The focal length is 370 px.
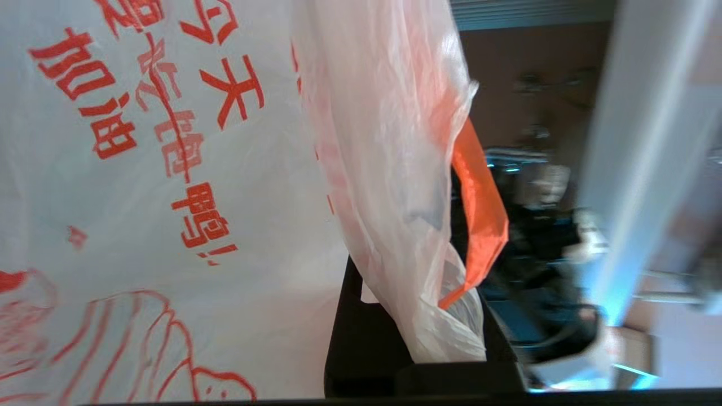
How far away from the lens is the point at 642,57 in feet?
1.331

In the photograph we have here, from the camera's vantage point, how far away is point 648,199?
51.4cm

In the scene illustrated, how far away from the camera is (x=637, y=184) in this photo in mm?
499

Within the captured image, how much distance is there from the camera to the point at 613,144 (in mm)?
475

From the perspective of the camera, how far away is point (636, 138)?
0.455 meters

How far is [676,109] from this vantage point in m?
0.419

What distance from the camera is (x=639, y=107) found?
1.413ft

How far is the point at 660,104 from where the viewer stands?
0.420 meters

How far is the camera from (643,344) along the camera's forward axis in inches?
47.64
